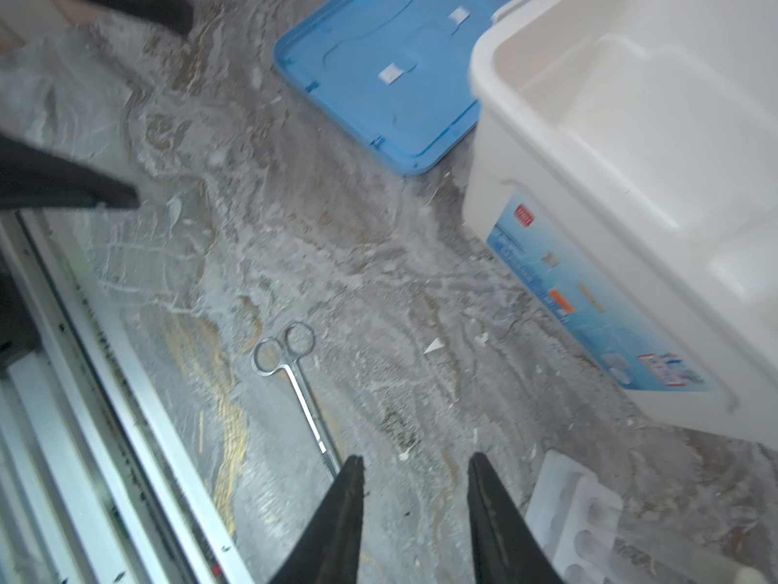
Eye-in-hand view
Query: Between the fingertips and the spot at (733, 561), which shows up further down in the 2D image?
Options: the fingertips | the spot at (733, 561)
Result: the spot at (733, 561)
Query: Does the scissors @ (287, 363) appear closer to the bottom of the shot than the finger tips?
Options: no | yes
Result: no
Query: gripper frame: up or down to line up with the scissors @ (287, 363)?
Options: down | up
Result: down
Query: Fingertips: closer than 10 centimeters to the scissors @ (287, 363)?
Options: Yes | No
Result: No
